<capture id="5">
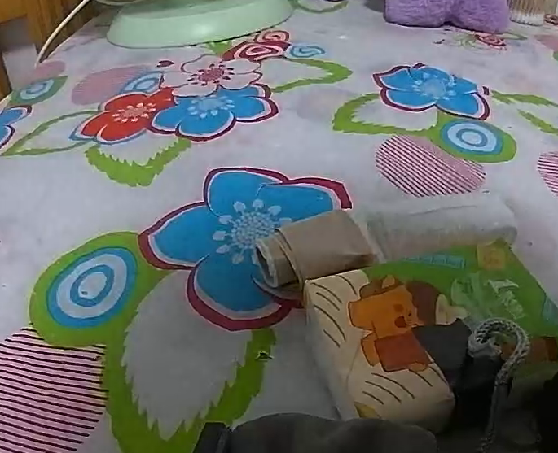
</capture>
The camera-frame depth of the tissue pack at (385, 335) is 5.1 inches.
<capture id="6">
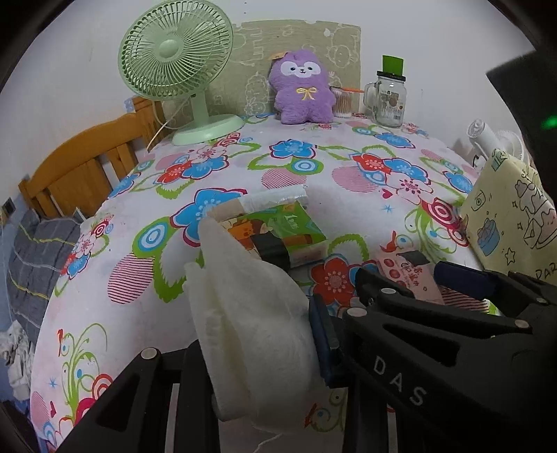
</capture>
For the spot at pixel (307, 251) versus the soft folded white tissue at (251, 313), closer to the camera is the soft folded white tissue at (251, 313).
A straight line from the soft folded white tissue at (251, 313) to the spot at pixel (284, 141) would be 13.0 inches long.
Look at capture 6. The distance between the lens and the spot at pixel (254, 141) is 13.8 inches.
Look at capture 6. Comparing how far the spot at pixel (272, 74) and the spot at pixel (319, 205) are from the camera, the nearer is the spot at pixel (319, 205).
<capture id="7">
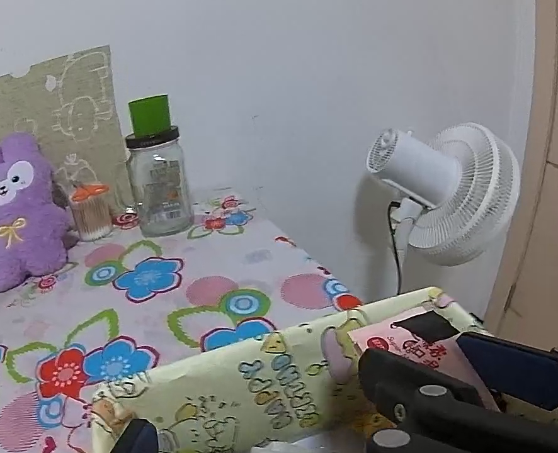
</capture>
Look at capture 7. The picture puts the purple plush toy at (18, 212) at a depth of 16.8 inches.
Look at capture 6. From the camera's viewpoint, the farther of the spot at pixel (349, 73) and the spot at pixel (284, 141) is the spot at pixel (349, 73).
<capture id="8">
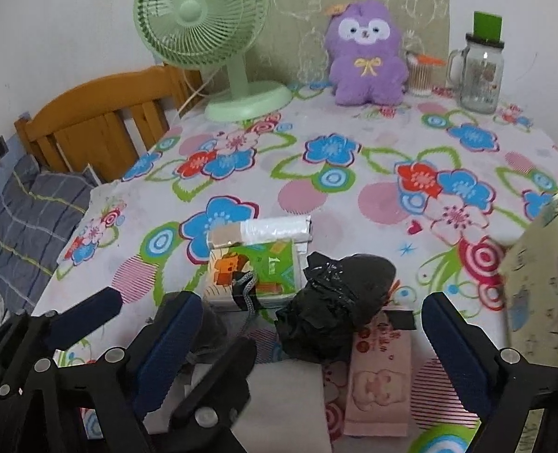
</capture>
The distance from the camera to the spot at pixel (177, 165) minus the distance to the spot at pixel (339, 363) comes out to 9.0 inches.
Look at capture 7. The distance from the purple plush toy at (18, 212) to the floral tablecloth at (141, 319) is 9.8 inches.
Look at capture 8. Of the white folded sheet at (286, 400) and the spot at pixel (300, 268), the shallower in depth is the white folded sheet at (286, 400).
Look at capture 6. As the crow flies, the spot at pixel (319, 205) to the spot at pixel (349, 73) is 20.1 inches.
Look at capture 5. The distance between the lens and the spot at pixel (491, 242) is 6.2 inches.
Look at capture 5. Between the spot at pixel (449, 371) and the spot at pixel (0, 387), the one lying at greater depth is the spot at pixel (0, 387).
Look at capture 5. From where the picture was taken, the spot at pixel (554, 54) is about 15.2 inches away.
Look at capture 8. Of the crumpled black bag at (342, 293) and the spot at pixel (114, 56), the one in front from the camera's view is the crumpled black bag at (342, 293).
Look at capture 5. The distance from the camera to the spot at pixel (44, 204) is 9.0 inches.
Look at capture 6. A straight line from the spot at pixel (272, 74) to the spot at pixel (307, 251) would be 18.5 inches long.
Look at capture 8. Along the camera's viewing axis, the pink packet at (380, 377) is 6.1 inches out.
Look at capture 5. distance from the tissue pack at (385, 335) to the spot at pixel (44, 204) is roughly 7.0 inches
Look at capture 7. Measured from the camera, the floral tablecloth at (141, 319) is 13.9 inches away.
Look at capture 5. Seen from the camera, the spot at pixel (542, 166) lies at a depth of 9.3 inches.
